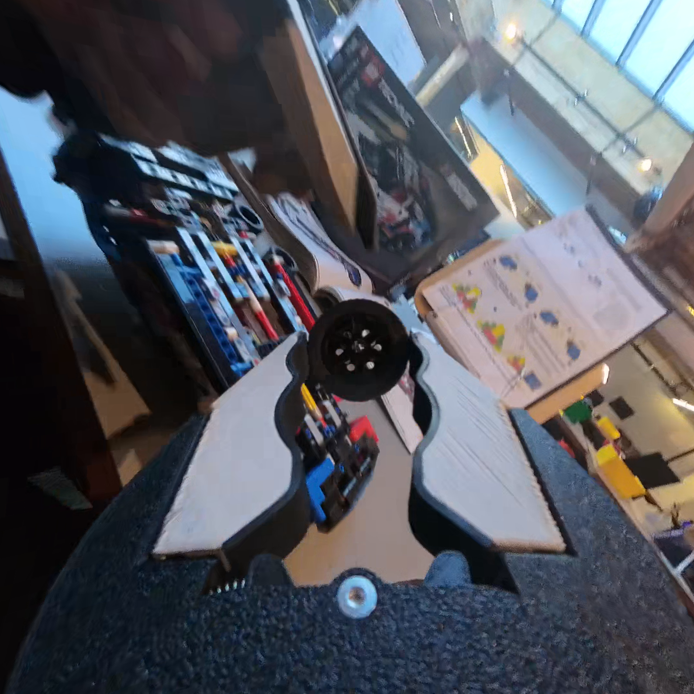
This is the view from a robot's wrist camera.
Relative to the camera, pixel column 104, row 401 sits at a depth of 20.4 cm.
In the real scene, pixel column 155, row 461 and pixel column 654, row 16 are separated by 817.0 cm, point to point.
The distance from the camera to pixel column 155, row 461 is 7.8 cm.
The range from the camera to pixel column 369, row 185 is 17.8 cm.
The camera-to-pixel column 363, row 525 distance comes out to 29.2 cm.
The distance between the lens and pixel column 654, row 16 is 514.2 cm.
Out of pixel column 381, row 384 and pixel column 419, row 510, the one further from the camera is pixel column 381, row 384.
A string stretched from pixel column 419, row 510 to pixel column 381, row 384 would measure 7.7 cm.
